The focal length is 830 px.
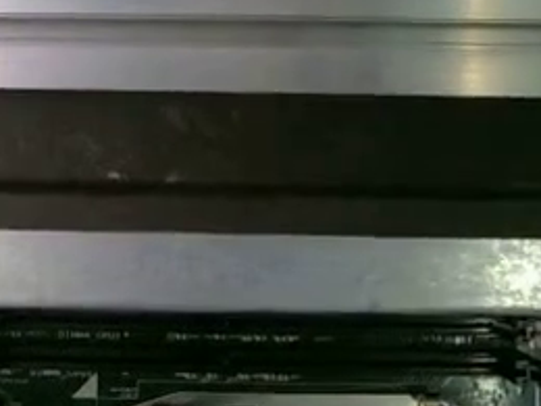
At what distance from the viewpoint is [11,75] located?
242 millimetres

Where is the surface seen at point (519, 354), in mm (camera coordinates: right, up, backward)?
(62, -38, -220)

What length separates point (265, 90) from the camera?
0.251m

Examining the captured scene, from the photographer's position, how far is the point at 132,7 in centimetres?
24.5

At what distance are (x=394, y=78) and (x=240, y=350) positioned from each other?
95 mm

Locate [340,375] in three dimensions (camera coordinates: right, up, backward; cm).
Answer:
(1.7, -4.4, -22.2)

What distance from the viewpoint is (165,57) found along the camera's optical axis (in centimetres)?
24.7

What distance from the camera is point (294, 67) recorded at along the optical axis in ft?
0.826

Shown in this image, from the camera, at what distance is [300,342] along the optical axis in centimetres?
22.1

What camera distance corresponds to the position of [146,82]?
0.810 ft

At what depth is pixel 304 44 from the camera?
25.2 cm

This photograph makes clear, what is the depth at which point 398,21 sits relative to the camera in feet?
0.834

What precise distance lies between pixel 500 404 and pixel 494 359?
13mm

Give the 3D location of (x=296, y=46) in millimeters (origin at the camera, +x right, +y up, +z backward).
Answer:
(8, 48, -252)
